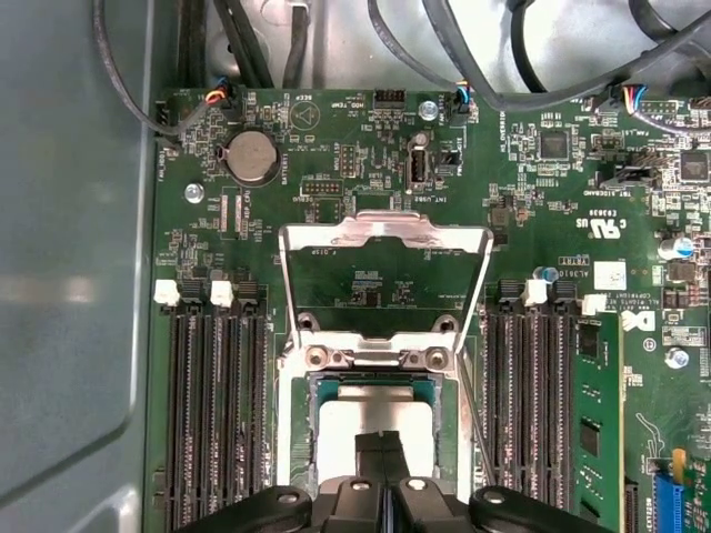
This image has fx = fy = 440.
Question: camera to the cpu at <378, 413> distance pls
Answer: 16.6 cm.

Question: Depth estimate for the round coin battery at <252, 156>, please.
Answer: 17.4 cm.

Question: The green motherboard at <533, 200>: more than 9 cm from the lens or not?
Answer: Yes.

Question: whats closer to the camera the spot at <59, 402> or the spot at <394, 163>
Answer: The spot at <59, 402>.

